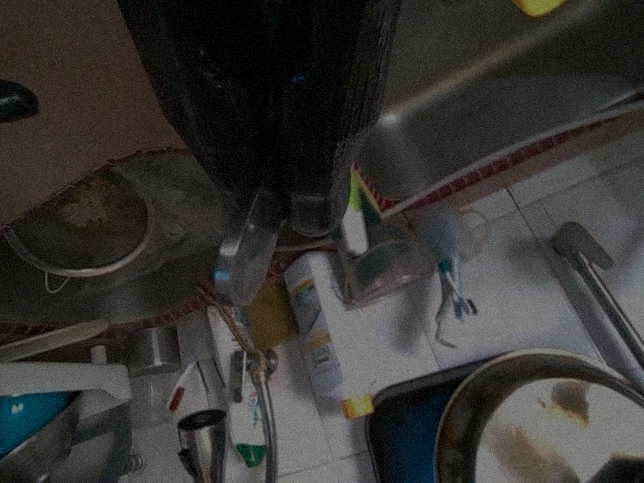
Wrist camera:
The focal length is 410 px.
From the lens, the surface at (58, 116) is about 257 mm away.
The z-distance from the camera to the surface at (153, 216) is 554 mm.
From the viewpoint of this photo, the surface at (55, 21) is 209 mm away.
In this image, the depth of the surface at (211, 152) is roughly 65 mm.
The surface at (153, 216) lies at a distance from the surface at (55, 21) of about 366 mm.
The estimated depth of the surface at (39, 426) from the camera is 608 mm.
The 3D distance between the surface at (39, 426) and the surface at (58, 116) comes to 564 mm.
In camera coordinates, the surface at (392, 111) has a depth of 559 mm.
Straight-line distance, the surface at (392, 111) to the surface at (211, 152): 535 mm.
